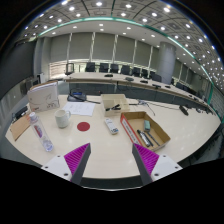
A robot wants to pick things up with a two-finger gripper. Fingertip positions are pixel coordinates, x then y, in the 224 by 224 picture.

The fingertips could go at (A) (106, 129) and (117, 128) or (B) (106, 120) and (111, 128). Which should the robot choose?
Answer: A

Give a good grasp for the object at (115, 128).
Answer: [[104, 127], [116, 125]]

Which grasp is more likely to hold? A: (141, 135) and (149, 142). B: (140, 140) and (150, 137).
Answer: B

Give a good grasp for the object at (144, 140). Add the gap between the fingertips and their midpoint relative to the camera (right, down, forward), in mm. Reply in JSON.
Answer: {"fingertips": [[140, 139], [148, 137]], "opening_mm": 69, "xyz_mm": [214, 177, 530]}

